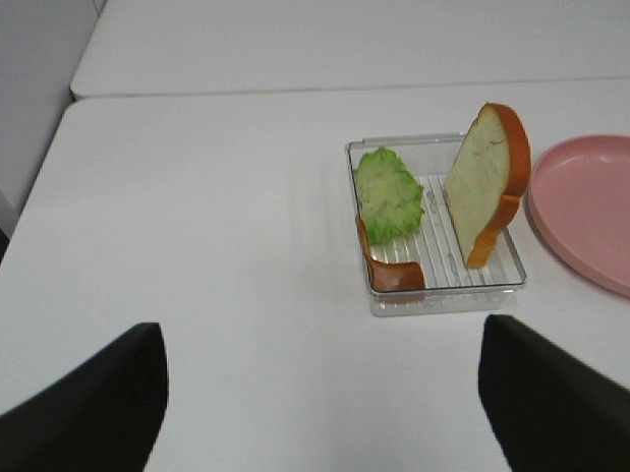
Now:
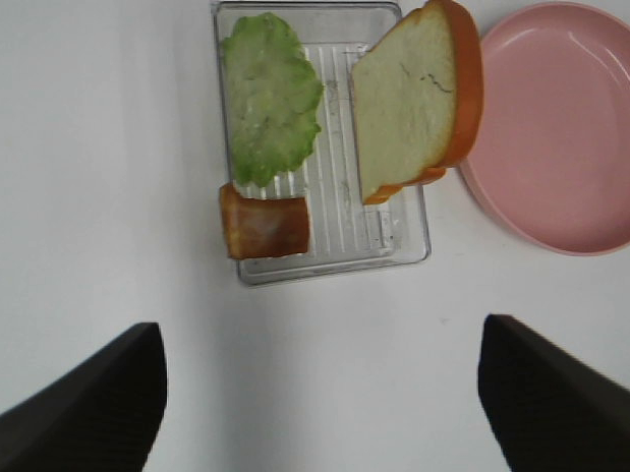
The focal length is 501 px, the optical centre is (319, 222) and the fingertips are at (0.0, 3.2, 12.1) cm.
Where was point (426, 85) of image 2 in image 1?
[490, 149]
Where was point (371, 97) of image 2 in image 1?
[459, 189]
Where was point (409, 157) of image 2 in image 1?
[490, 199]
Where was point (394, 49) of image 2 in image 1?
[467, 149]
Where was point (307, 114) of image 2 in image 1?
[414, 202]
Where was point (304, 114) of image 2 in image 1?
[411, 202]
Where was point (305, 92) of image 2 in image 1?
[411, 189]
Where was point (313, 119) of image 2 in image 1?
[419, 206]
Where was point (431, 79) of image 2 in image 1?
[491, 144]
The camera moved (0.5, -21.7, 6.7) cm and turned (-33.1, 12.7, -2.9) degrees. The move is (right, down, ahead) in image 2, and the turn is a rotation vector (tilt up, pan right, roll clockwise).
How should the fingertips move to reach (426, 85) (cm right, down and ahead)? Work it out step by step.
Match in image 1: (490, 149)
Lens distortion: small
Without the rotation = (490, 149) rotated by (33.1, -12.7, 2.9) degrees = (415, -194)
Parallax in y = -194 - 85 = -279 px
Pixels from centre = -194 - 222 = -416 px
Depth = (focal length * move down - pixels from centre * move ahead) / parallax = (501 * (-21.7) - (-416) * 6.7) / (-279) = (-10871.7 - (-2787.2)) / (-279) = -8084.5 / (-279) = 29.0 cm
Right of the camera = (x - centre x) * depth / focal length = (426 - 319) * 29.0 / 501 = 6.2 cm
Down from the camera = (y - centre y) * depth / focal length = (85 - 222) * 29.0 / 501 = -7.9 cm
Offset = (right, down, depth) - fingertips = (6.2, -7.9, 29.0) - (0.0, 3.2, 12.1) = (6.2, -11.1, 16.9) cm
Would closing now pinch that exact spot? no
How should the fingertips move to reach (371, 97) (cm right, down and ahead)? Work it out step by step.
Match in image 1: (459, 189)
Lens distortion: small
Without the rotation = (459, 189) rotated by (33.1, -12.7, 2.9) degrees = (370, -139)
Parallax in y = -139 - 97 = -236 px
Pixels from centre = -139 - 222 = -361 px
Depth = (focal length * move down - pixels from centre * move ahead) / parallax = (501 * (-21.7) - (-361) * 6.7) / (-236) = (-10871.7 - (-2418.7)) / (-236) = -8453 / (-236) = 35.8 cm
Right of the camera = (x - centre x) * depth / focal length = (371 - 319) * 35.8 / 501 = 3.7 cm
Down from the camera = (y - centre y) * depth / focal length = (97 - 222) * 35.8 / 501 = -8.9 cm
Offset = (right, down, depth) - fingertips = (3.7, -8.9, 35.8) - (0.0, 3.2, 12.1) = (3.7, -12.1, 23.7) cm
Would closing now pinch that exact spot? no
